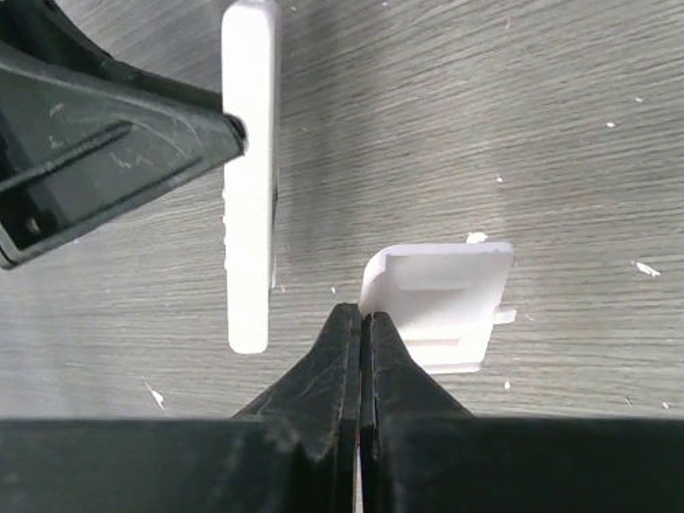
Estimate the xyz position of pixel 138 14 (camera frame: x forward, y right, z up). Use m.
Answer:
(0.333, -0.112, 0.134)

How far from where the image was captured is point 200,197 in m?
0.34

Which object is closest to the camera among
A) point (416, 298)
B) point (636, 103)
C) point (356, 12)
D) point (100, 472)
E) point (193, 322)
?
point (100, 472)

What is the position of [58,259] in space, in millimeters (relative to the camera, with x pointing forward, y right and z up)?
(462, -216, -2)

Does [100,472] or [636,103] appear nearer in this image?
[100,472]

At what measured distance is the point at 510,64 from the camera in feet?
0.69

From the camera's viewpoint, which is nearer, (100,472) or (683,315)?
(100,472)

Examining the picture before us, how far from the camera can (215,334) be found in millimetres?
361

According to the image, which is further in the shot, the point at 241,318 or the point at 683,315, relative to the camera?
the point at 241,318

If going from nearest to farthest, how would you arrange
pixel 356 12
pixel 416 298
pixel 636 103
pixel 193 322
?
pixel 416 298
pixel 636 103
pixel 356 12
pixel 193 322

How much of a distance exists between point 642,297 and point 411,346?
10.2 cm

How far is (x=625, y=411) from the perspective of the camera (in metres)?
0.22

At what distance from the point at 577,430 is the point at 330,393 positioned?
0.198ft

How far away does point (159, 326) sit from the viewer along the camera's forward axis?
0.40 m

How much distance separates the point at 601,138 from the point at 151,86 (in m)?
0.18

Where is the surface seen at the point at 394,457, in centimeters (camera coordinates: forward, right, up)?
(3.6, 0.3, -1.2)

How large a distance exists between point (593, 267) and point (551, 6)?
0.305ft

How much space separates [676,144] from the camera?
18.5cm

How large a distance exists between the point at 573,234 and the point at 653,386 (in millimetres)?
62

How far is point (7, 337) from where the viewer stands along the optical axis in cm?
56.2

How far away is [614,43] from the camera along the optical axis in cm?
18.9

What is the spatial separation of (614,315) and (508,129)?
79 mm

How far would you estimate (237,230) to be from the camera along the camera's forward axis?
21.3cm
